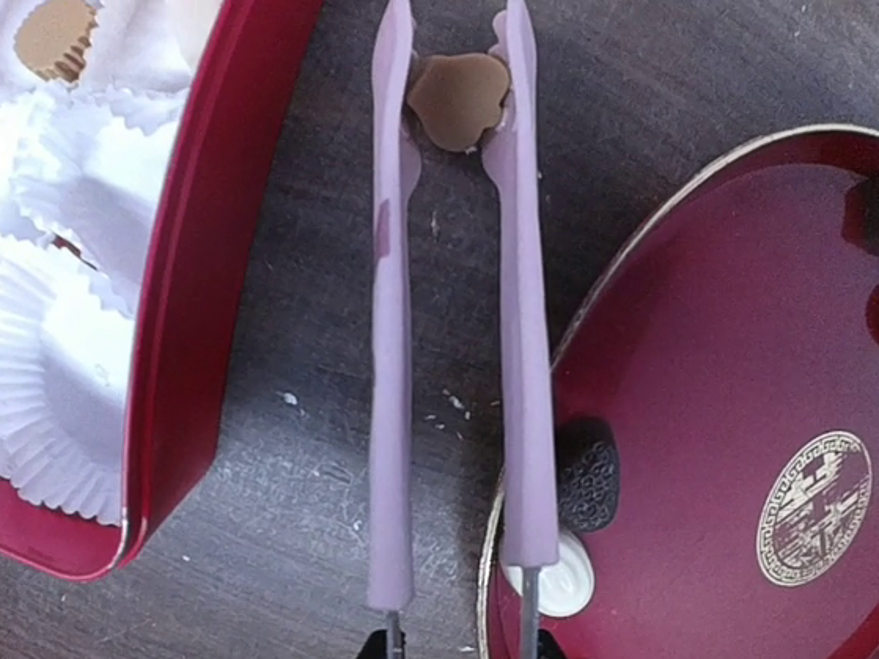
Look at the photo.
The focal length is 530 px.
Input: Does the left side of the frame lie nearer to the dark red plate at column 771, row 560 than the right side does?
Output: no
Input: If one arm comes in from the left edge of the photo and another from the right, which arm is nearer to the dark red plate at column 771, row 560, right or left?
Output: right
